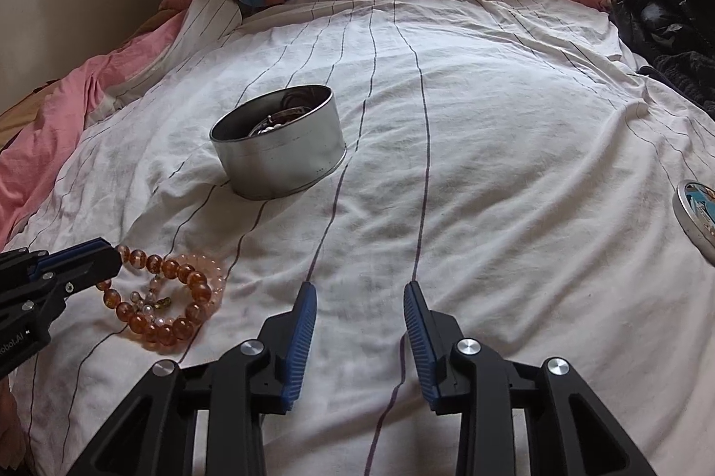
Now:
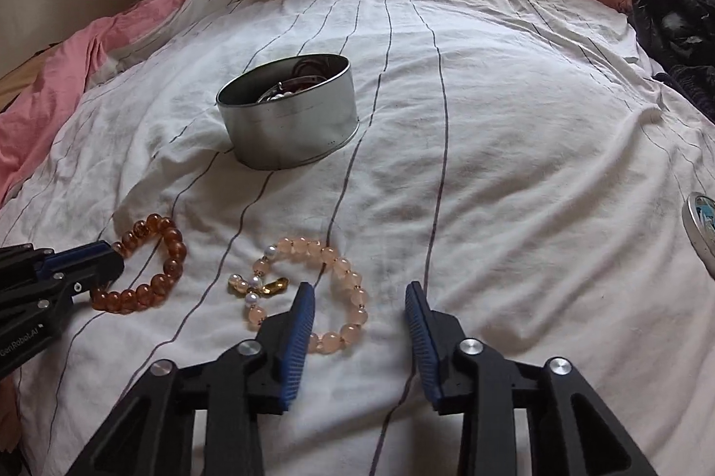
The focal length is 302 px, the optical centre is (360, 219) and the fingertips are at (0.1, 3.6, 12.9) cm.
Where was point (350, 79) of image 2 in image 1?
[334, 108]
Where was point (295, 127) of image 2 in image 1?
[285, 157]
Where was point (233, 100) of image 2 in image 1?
[225, 136]
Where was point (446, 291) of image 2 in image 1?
[432, 302]
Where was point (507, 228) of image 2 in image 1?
[491, 238]
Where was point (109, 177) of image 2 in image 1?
[113, 212]
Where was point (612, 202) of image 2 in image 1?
[597, 201]
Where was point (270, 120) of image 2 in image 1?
[262, 152]
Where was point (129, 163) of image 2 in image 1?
[131, 198]
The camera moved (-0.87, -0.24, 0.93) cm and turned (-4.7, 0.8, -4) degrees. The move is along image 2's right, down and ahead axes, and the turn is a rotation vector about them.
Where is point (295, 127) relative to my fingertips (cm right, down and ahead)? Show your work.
Same point in image 1: (285, 157)
Lens distortion: small
Without the rotation = (285, 157) rotated by (4.7, -0.8, 4) degrees = (284, 125)
Parallax in x = 284 - 295 = -11 px
Pixels from centre = 284 - 360 = -76 px
Depth = (focal length * move right - pixels from centre * move ahead) / parallax = (302 * (-0.87) - (-76) * 0.93) / (-11) = (-262.74 - (-70.68)) / (-11) = -192.06 / (-11) = 17.5 cm
Right of the camera: about -4.0 cm
Down from the camera: about -5.6 cm
Offset = (right, down, depth) - fingertips = (-4.0, -5.6, 17.5) - (0.1, 3.6, 12.9) = (-4.1, -9.2, 4.6) cm
Would closing now pinch that exact spot? no
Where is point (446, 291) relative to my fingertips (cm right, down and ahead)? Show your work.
Same point in image 1: (432, 302)
Lens distortion: small
Without the rotation = (432, 302) rotated by (4.7, -0.8, 4) degrees = (421, 280)
Parallax in x = 421 - 446 = -25 px
Pixels from centre = 421 - 360 = 61 px
Depth = (focal length * move right - pixels from centre * move ahead) / parallax = (302 * (-0.87) - 61 * 0.93) / (-25) = (-262.74 - 56.73) / (-25) = -319.47 / (-25) = 12.8 cm
Right of the camera: about 3.8 cm
Down from the camera: about 3.2 cm
Offset = (right, down, depth) - fingertips = (3.8, 3.2, 12.8) - (0.1, 3.6, 12.9) = (3.7, -0.4, -0.1) cm
Would closing now pinch that exact spot? maybe
